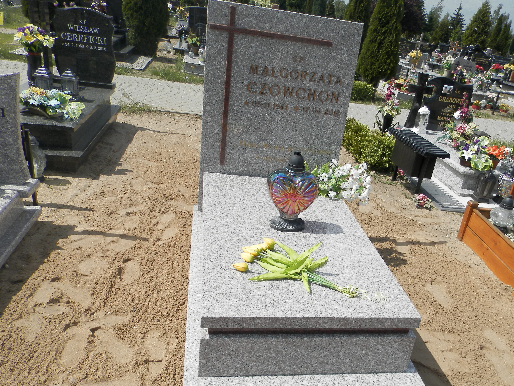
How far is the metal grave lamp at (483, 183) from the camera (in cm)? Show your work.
Edge pixels: (490, 169), (481, 201)
True size ≈ 33.4 cm
Size in pixels = √((490 − 481)² + (201 − 169)²) = 33 px
Focal length ≈ 450 px
Distance = focal length × true size ÷ size in pixels = 450 × 33.4 ÷ 33 = 455.5 cm
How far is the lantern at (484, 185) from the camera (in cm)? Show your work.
Edge pixels: (489, 169), (482, 201)
True size ≈ 32.9 cm
Size in pixels = √((489 − 482)² + (201 − 169)²) = 33 px
Distance = focal length × true size ÷ size in pixels = 450 × 32.9 ÷ 33 = 448.6 cm
